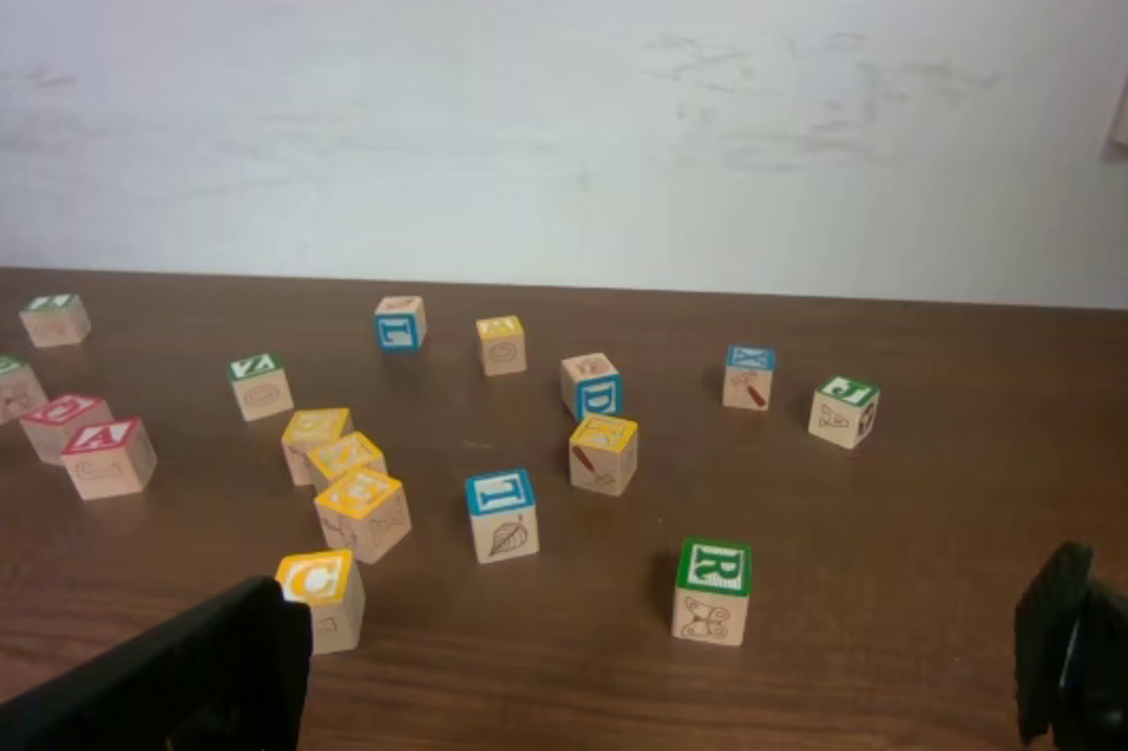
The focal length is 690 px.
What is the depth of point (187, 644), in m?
0.070
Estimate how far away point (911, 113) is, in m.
0.551
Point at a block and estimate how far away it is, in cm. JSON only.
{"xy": [714, 561], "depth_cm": 29.5}
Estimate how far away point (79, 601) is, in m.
0.311
